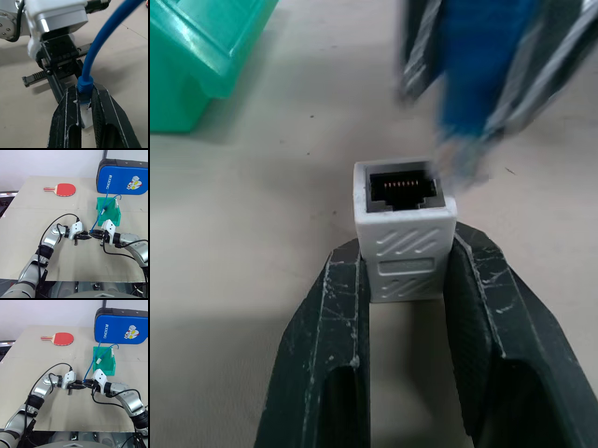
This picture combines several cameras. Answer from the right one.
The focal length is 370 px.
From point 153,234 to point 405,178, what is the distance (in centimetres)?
7.9

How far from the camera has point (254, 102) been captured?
0.492ft

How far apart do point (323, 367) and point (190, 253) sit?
6.7 centimetres

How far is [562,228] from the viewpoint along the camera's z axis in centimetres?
10.7

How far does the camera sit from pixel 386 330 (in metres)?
0.089

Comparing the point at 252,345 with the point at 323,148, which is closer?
the point at 252,345

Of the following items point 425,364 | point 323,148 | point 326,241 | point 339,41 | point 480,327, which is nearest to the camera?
point 480,327

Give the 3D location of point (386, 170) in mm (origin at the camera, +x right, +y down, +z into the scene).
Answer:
(3, -12, 84)

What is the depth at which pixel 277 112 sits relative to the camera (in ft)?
0.475

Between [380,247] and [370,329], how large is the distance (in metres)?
0.023

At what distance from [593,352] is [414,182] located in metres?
0.057

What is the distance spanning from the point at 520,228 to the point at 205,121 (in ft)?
0.397

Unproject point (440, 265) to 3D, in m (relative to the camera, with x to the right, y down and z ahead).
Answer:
(0.015, 0.010, 0.085)

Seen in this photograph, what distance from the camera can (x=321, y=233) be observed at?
0.107 metres

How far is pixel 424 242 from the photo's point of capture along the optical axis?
79 mm

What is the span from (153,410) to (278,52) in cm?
15.5

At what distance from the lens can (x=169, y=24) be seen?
10.0 cm

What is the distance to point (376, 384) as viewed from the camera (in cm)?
8.1

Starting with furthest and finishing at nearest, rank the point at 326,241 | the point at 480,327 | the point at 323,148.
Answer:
the point at 323,148
the point at 326,241
the point at 480,327

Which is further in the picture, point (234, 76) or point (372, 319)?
point (234, 76)

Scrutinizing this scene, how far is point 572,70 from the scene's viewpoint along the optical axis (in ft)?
0.212

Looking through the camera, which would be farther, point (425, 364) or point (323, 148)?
point (323, 148)

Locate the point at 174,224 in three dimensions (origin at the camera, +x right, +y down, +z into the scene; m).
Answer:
(-0.061, 0.000, 0.112)
